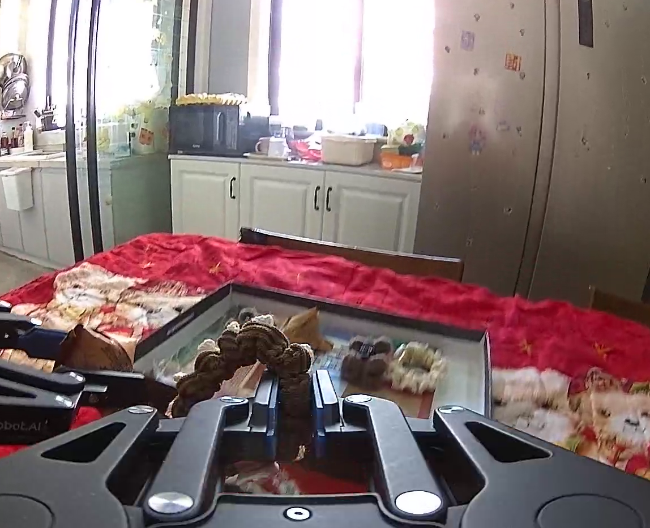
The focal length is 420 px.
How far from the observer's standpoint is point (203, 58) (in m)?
2.289

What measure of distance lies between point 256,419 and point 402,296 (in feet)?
1.723

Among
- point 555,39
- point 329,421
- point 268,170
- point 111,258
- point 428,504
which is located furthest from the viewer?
point 268,170

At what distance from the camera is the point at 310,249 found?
842 millimetres

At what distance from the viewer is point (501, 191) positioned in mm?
1329

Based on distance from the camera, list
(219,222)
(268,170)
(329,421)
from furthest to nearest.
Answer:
(219,222) > (268,170) > (329,421)

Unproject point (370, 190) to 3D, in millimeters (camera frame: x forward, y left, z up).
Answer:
(1855, -204, 327)

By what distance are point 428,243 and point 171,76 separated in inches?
69.81

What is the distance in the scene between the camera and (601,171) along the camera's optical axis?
1182 millimetres

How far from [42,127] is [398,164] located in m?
3.134

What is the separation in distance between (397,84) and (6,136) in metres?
3.313

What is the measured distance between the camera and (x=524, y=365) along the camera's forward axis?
1.434ft

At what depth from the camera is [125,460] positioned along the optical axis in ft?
0.206

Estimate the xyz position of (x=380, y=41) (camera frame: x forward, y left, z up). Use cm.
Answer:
(205.3, -31.5, 120.8)

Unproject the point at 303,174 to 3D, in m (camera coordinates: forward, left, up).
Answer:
(1.938, 0.096, 0.417)

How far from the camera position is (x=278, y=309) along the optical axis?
0.511 metres

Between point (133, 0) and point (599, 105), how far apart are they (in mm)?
2343

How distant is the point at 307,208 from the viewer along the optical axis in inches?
77.96

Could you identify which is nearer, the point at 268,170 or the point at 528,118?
the point at 528,118

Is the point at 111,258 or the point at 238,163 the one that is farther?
the point at 238,163

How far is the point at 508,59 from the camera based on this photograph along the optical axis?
1.187 m

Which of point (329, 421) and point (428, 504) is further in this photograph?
point (329, 421)

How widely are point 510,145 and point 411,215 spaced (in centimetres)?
62.2
